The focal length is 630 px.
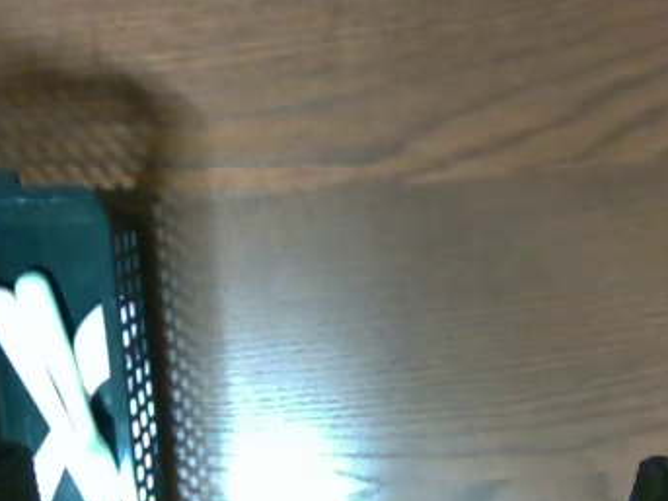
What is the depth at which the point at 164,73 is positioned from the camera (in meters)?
0.37

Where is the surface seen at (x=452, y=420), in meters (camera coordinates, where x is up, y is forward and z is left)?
(-0.101, 0.376, -0.071)

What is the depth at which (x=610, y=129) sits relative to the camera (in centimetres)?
35.5

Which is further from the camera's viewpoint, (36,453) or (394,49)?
(36,453)

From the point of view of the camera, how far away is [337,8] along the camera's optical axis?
0.36 meters

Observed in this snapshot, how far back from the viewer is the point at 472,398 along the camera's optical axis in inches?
14.73

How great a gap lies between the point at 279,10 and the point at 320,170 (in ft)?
0.30

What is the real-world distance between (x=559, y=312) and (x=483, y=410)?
73 mm

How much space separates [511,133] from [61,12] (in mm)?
268

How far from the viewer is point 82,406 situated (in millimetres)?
371

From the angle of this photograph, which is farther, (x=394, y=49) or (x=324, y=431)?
(x=324, y=431)

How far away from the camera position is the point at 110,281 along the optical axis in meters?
0.31

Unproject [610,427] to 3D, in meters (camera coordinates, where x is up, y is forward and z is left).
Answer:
(-0.105, 0.371, -0.163)

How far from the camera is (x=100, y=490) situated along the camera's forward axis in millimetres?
376

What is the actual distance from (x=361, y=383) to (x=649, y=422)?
0.561 ft

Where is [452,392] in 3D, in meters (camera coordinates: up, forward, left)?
(-0.084, 0.374, -0.070)

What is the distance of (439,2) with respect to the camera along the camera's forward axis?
0.35 m

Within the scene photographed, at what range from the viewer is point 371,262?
0.37m

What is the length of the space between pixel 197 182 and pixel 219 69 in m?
0.07
